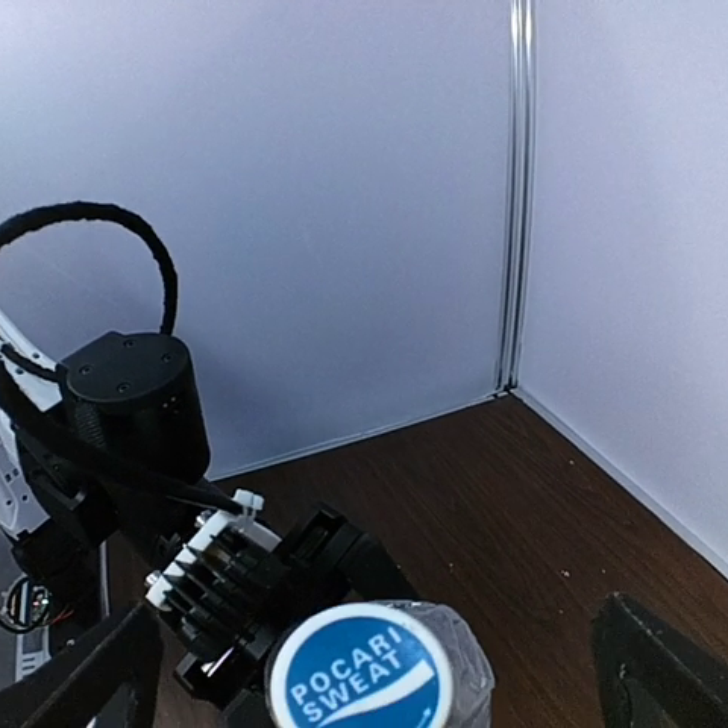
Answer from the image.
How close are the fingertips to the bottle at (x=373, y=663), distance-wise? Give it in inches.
0.7 inches

